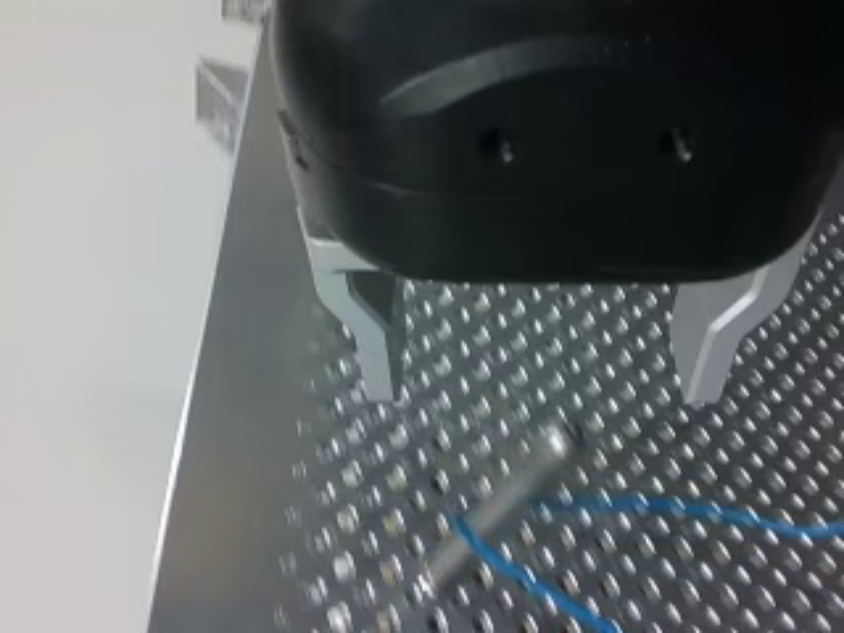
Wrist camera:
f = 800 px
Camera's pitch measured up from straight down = 34 deg
